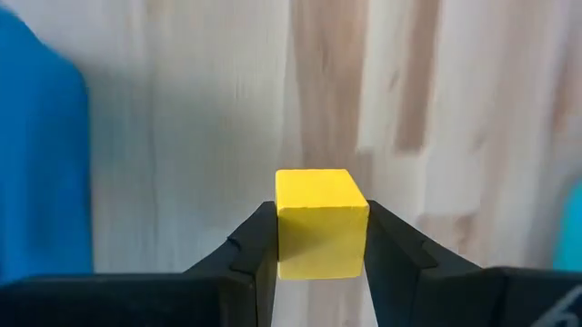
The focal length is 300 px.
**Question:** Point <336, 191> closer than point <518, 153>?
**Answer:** yes

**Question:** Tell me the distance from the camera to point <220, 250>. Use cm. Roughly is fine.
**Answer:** 7cm

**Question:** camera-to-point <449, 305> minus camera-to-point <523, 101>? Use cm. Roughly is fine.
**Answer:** -13cm

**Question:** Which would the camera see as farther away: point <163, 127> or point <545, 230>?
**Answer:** point <545, 230>

